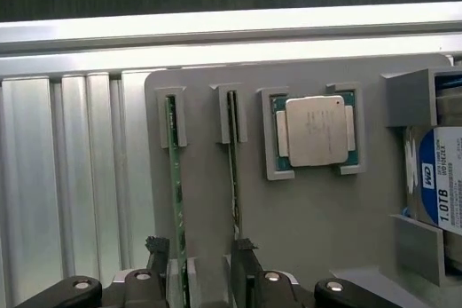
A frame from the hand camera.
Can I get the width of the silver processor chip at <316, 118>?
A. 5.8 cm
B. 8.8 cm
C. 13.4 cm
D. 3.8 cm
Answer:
D
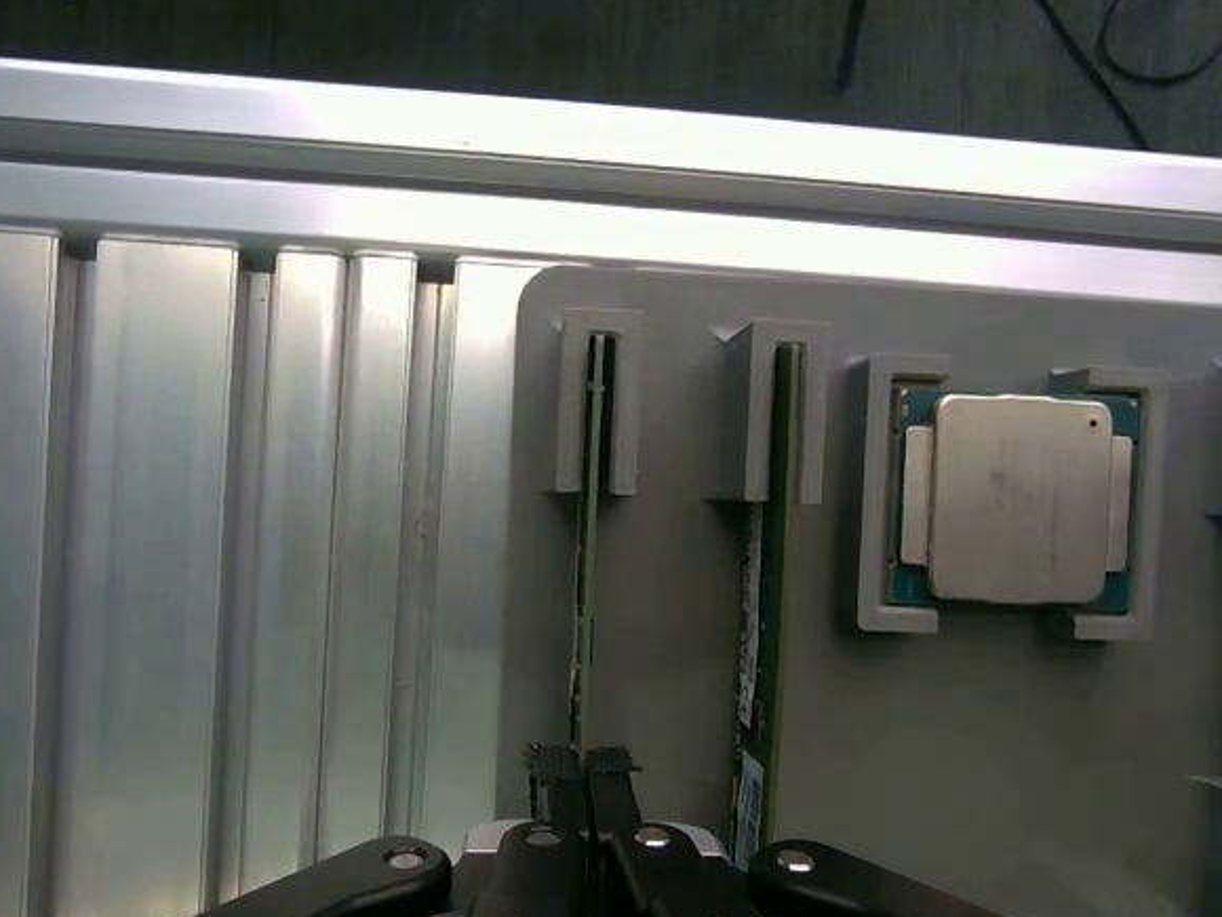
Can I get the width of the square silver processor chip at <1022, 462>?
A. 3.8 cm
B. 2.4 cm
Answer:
A
